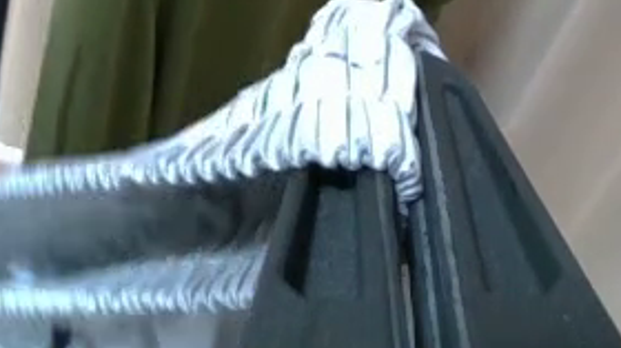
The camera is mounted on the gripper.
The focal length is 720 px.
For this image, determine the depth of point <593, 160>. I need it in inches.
The depth is 26.3 inches.
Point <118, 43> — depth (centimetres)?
It's roughly 51.7 centimetres from the lens.
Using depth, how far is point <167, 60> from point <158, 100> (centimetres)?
Around 3.4 centimetres, point to point.
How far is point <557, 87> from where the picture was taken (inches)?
Roughly 25.5 inches from the viewpoint.
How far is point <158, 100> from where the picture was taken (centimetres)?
Estimated at 57.7 centimetres.
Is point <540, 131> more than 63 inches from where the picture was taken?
no
